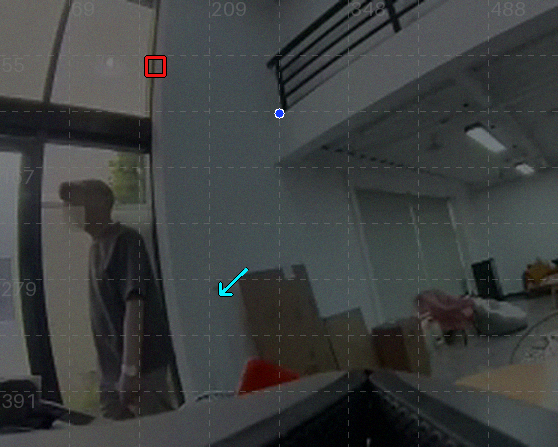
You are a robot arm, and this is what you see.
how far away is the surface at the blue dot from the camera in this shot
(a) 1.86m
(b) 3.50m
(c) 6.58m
(b) 3.50m
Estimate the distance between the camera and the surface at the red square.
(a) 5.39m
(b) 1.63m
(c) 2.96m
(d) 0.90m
(c) 2.96m
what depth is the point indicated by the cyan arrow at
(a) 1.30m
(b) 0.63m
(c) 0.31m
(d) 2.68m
(d) 2.68m
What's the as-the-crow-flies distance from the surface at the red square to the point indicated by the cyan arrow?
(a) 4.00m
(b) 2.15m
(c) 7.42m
(b) 2.15m
